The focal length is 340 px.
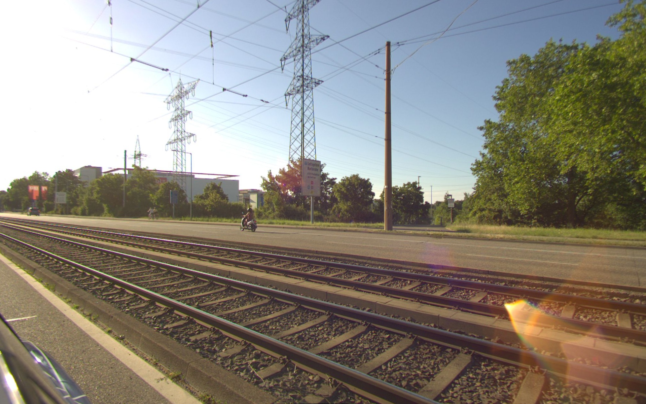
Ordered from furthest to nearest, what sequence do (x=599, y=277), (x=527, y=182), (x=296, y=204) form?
(x=296, y=204)
(x=527, y=182)
(x=599, y=277)

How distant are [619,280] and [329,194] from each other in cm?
3811

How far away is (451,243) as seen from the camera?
14644 millimetres

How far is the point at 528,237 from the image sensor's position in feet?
52.5

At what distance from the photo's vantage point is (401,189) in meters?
55.5

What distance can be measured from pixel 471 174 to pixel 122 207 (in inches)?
2256

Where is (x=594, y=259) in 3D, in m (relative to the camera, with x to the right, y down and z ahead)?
(8.17, 1.68, 9.91)

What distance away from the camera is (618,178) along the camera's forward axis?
81.9ft

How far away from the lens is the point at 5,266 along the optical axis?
8.44m

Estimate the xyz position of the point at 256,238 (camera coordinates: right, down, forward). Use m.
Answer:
(-3.02, 1.81, 16.46)

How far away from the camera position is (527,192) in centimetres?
2655

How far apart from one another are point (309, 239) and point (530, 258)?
29.8ft

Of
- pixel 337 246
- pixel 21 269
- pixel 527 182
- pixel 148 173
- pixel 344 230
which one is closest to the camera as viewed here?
pixel 21 269

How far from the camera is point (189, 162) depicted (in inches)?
1671

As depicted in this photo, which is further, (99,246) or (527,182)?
(527,182)

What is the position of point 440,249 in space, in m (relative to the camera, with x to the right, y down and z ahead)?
(4.46, 1.73, 12.16)

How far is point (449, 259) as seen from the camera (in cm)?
964

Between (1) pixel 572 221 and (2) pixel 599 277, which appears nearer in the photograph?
(2) pixel 599 277

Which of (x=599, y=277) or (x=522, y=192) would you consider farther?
(x=522, y=192)

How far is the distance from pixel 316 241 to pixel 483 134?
29.1 meters

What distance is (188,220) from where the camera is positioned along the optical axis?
141 feet

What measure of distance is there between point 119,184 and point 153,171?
7.88 metres

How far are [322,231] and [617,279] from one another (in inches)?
681
